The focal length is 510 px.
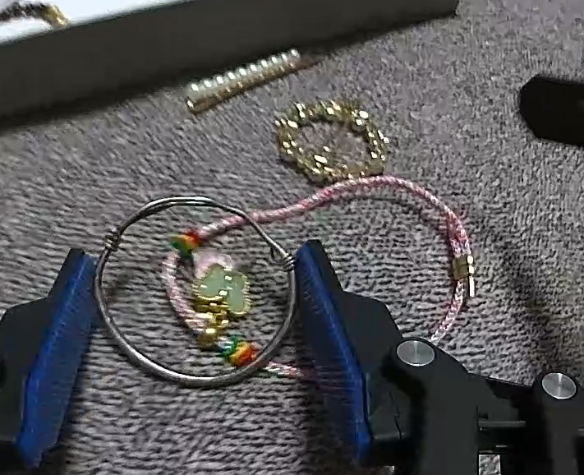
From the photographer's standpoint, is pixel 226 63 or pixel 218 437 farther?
pixel 226 63

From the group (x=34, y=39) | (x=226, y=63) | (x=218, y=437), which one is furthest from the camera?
(x=226, y=63)

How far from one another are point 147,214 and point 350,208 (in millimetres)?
63

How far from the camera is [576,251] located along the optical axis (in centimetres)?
16.9

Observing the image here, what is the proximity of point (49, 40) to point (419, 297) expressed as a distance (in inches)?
5.48

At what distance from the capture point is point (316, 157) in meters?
0.17

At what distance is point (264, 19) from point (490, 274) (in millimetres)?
125

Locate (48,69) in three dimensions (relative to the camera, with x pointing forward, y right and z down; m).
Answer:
(0.148, -0.081, -0.055)

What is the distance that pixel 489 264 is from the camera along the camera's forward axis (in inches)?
6.13

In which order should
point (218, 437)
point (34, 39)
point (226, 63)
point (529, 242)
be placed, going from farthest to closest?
point (226, 63)
point (529, 242)
point (34, 39)
point (218, 437)

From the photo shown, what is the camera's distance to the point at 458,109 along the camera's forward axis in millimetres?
203

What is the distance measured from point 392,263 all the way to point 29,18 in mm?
189

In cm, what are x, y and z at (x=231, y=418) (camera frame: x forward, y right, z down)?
(11.7, -1.3, 4.4)

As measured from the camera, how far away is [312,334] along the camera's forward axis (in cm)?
10.7

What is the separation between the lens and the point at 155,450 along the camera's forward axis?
0.11 metres

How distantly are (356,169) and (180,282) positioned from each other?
71 mm

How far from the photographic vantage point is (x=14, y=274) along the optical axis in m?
0.13

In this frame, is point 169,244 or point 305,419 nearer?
point 305,419

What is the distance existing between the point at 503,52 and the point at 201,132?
0.17 m

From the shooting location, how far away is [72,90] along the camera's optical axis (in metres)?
0.16

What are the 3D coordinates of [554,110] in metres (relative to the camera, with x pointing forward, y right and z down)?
(0.124, 0.074, -0.031)

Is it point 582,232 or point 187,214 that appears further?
point 582,232

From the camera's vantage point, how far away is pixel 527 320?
0.487 feet
